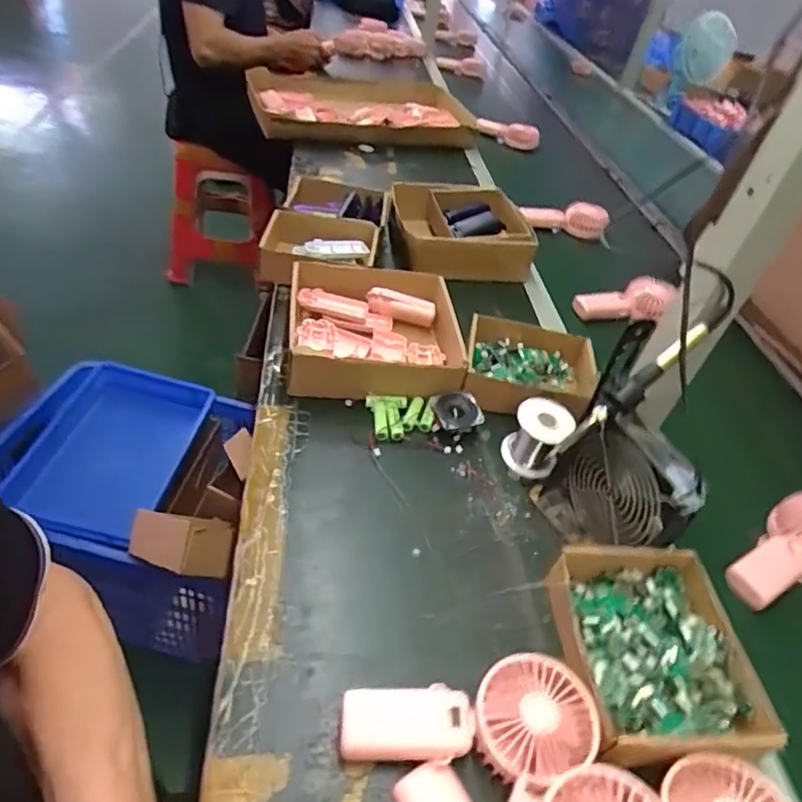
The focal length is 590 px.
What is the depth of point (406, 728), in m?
0.43
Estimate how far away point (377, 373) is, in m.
0.74
